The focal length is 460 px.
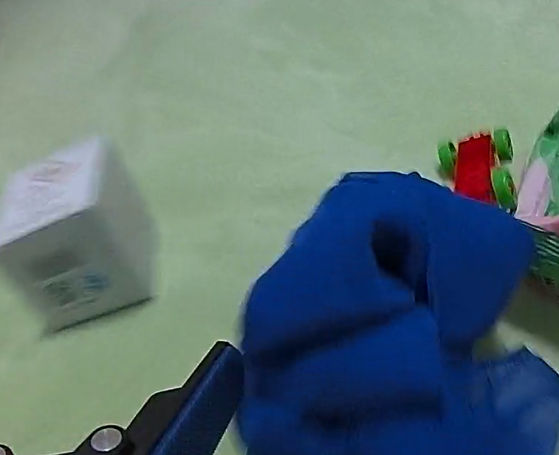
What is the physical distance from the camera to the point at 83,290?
0.684ft

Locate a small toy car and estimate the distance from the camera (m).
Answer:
(476,163), 0.223 m

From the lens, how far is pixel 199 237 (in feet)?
0.84

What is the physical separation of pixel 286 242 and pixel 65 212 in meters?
0.12

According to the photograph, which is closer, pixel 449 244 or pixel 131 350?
pixel 449 244

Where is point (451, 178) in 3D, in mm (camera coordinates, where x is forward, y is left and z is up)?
(246, -98, 28)

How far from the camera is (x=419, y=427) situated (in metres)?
0.10

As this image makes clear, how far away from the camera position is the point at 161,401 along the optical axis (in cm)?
9.1

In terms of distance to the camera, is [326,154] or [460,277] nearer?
[460,277]

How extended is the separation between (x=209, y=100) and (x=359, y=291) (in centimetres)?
29.3

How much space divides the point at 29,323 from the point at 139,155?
5.83 inches

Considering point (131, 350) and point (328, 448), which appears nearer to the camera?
point (328, 448)

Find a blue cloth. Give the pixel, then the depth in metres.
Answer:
(396, 360), 0.107 metres

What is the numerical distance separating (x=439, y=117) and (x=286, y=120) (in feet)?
0.36

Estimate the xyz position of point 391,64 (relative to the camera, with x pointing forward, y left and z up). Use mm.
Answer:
(358, -89, 138)

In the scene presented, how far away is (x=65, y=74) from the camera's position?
50.9 cm

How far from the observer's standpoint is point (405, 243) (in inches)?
4.84

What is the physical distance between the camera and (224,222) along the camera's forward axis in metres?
0.26

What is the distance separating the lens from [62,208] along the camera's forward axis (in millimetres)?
191
